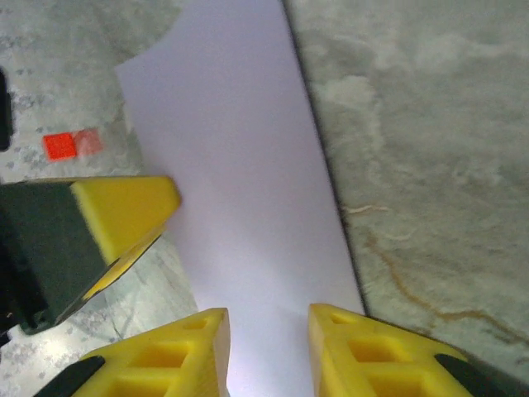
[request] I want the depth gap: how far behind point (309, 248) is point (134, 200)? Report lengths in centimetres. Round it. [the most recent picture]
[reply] Looks like 4 cm.
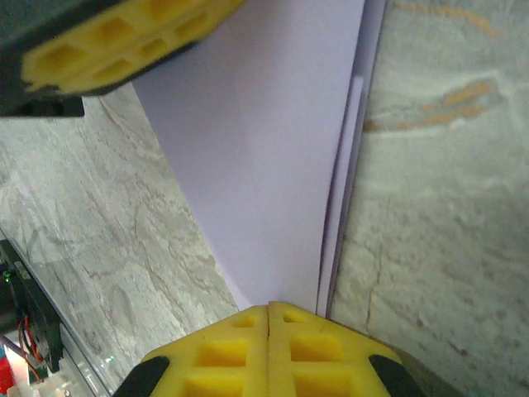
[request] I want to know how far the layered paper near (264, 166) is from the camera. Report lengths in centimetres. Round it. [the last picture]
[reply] Close to 8 cm.
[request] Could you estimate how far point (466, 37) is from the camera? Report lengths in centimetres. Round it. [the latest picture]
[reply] It's 5 cm away.
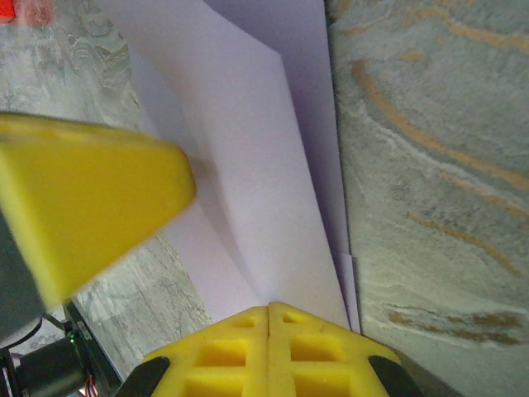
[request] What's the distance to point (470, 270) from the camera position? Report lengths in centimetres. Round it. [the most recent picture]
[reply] I'd estimate 5 cm.
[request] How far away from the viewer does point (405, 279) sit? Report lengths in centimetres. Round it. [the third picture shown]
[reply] Point (405, 279) sits about 6 cm away.
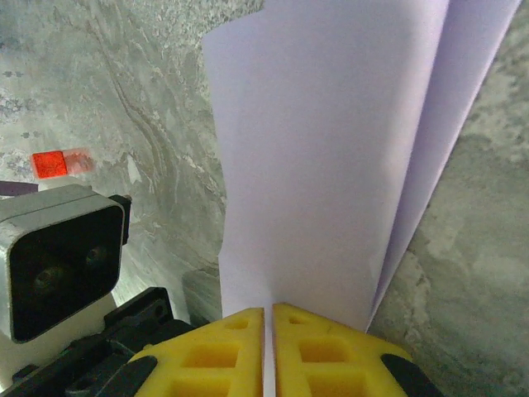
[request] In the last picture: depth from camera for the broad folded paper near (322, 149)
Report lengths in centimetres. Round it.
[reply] Roughly 8 cm.
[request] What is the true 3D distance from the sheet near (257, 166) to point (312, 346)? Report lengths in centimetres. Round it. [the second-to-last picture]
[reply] 5 cm or so.
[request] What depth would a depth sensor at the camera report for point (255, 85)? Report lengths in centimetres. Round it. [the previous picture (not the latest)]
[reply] Point (255, 85) sits about 8 cm away.
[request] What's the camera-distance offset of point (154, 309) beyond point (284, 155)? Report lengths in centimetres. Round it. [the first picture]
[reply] Roughly 21 cm.
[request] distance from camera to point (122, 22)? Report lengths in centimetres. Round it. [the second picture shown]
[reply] It's about 6 cm away.
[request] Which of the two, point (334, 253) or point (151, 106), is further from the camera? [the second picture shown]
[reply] Point (151, 106) lies farther out.
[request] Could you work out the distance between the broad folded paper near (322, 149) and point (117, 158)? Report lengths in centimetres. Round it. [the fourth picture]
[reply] Somewhere around 18 cm.
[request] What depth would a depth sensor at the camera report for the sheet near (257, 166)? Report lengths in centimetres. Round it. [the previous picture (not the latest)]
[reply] 8 cm or so.
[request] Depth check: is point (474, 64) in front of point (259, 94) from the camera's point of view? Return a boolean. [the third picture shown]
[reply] true
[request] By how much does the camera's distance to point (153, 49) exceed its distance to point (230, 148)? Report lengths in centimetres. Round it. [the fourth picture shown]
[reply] Around 3 cm deeper.
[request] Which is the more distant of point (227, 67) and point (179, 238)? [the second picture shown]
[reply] Point (179, 238) sits farther back.
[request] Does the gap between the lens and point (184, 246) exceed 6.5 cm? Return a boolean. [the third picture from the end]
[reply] true
